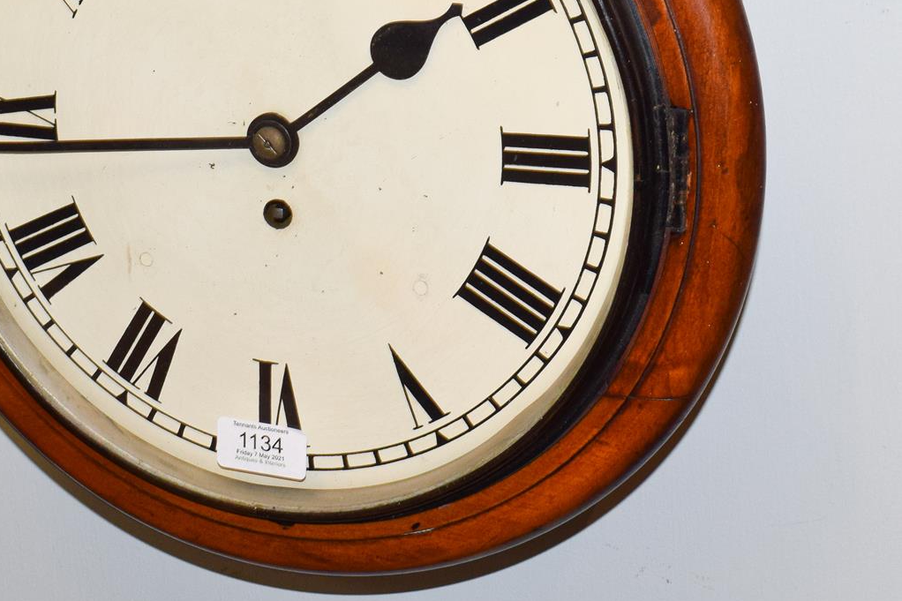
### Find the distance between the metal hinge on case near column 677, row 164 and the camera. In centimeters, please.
89.8cm

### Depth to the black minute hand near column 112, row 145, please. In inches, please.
38.6in

